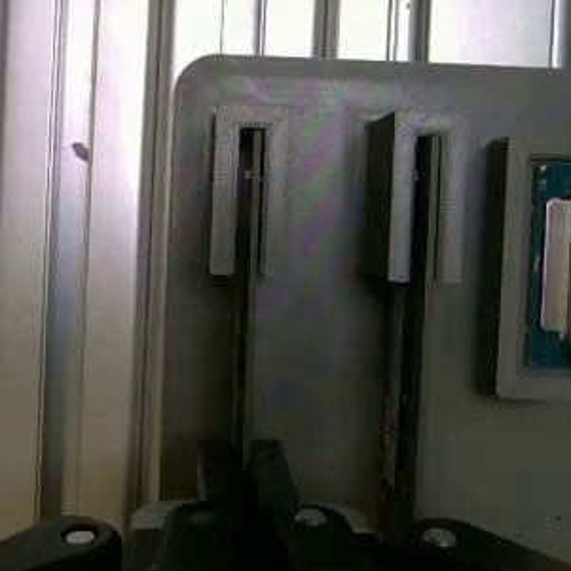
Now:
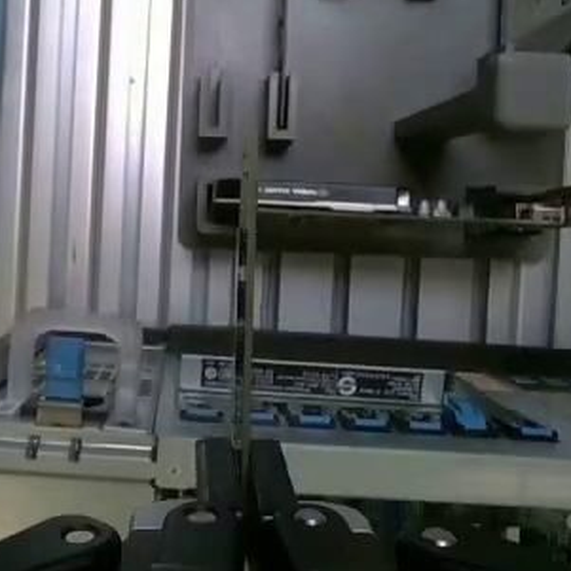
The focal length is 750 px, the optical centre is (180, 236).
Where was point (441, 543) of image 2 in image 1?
on the gripper
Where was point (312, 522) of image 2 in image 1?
on the gripper
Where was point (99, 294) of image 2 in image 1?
out of view
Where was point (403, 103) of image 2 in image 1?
out of view
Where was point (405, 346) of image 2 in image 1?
out of view
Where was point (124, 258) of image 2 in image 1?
out of view
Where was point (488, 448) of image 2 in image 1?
out of view
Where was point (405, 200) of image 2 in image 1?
out of view
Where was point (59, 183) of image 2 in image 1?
out of view
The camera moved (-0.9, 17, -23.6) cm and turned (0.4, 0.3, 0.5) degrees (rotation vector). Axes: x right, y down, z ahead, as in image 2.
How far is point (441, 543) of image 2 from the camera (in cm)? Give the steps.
Same point in image 1: it moves with the camera, so can't triangulate
Estimated depth ~ 10.0 cm
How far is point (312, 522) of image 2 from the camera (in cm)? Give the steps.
Same point in image 1: it moves with the camera, so can't triangulate
Estimated depth ~ 10.8 cm
